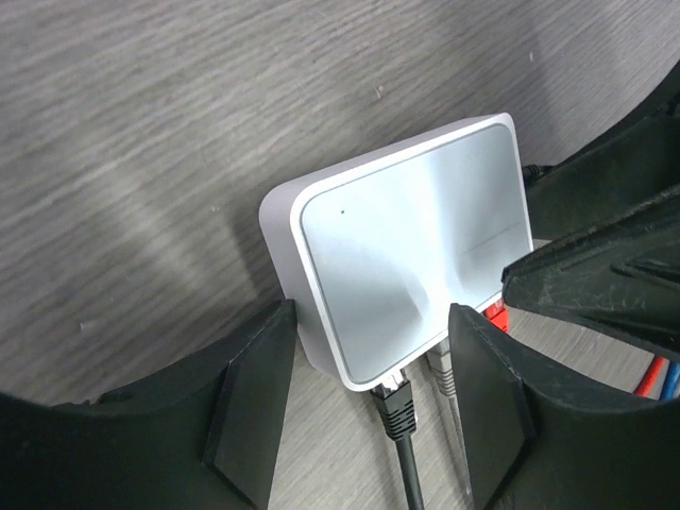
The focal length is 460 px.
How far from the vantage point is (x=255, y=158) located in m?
0.14

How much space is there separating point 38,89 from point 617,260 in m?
0.16

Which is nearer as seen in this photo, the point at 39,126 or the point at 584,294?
the point at 39,126

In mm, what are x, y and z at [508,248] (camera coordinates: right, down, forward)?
(68, -3, 179)

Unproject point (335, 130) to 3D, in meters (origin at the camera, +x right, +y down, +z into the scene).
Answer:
(-0.001, -0.042, 0.157)

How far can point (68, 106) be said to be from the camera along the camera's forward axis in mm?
117

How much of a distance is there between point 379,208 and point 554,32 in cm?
15.2

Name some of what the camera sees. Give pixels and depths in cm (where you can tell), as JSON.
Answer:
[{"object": "grey plug", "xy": [443, 372]}, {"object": "black plug", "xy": [394, 402], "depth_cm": 16.8}, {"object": "switch", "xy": [407, 250], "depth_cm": 15.0}]

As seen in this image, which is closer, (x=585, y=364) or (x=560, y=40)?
(x=560, y=40)

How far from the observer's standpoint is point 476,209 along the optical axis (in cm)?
16.5

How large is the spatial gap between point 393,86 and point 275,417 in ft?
0.39

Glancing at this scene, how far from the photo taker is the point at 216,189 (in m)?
0.14

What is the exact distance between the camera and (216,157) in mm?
137

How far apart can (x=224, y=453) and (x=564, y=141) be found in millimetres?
223

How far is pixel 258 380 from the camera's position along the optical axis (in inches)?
4.19

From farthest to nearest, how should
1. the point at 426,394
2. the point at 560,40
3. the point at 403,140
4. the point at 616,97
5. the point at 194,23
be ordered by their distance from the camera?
1. the point at 616,97
2. the point at 560,40
3. the point at 426,394
4. the point at 403,140
5. the point at 194,23

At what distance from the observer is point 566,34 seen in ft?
0.73

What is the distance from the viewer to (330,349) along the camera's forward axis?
0.14 metres
